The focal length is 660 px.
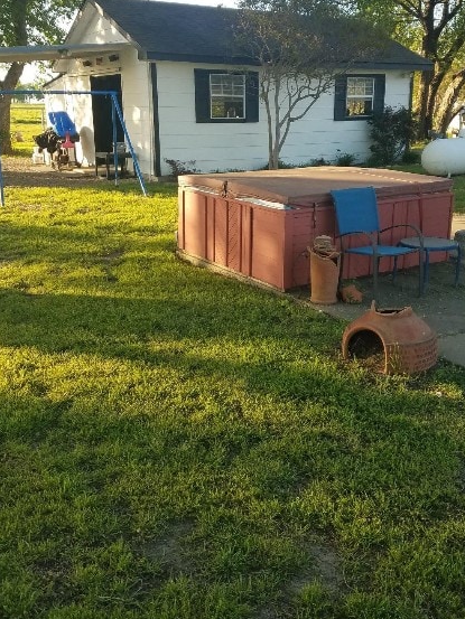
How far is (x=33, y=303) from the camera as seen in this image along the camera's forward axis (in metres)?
5.86

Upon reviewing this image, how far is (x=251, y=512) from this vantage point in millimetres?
2866

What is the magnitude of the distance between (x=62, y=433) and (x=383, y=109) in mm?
15274

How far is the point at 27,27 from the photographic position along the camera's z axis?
20.3m

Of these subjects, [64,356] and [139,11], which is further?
[139,11]

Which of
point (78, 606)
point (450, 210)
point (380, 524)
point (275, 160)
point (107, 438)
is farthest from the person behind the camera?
point (275, 160)

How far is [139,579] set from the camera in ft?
8.22

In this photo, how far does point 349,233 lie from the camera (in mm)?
6024

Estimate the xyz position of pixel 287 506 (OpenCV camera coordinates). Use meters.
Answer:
(0.24, 0.86, 2.90)

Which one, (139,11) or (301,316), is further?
(139,11)

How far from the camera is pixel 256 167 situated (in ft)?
50.3

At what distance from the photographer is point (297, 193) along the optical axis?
6.01 m

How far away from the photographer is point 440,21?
23905 millimetres

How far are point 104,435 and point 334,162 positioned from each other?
13887 mm

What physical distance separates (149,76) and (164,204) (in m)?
3.82

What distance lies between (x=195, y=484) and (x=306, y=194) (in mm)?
3518

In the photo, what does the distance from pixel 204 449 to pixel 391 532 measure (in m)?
1.05

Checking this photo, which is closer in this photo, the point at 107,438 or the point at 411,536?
the point at 411,536

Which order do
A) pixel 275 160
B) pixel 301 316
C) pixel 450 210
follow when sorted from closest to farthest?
pixel 301 316
pixel 450 210
pixel 275 160

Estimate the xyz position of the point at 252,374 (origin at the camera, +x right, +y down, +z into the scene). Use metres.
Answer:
(0.13, 0.42, 4.28)

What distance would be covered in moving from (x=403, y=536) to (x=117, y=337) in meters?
2.87

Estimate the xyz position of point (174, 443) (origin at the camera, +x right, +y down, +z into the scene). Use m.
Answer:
(-0.30, 0.69, 3.45)

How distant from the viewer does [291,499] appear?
2960 mm
